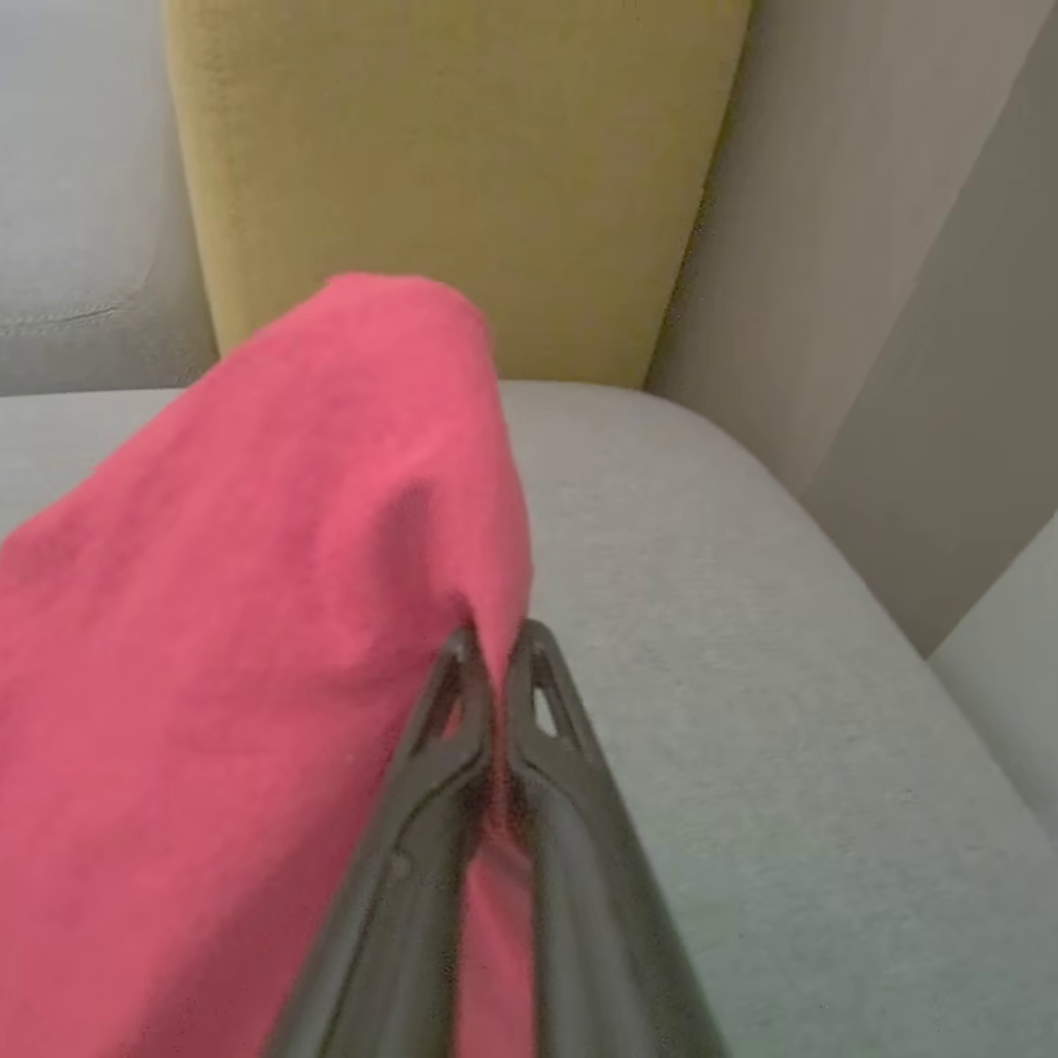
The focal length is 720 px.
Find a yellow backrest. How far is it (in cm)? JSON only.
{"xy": [462, 147], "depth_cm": 38.1}
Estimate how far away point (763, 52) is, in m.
0.39
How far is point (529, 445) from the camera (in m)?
0.35
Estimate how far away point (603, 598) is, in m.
0.28
